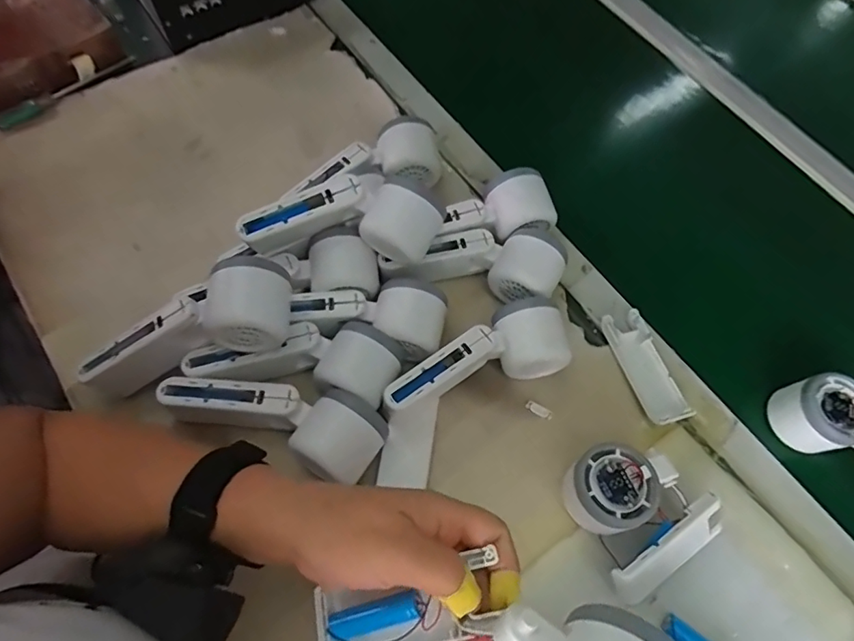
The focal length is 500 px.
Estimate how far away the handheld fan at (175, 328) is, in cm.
38.5
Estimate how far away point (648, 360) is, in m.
0.447
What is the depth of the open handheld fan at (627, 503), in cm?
38.3
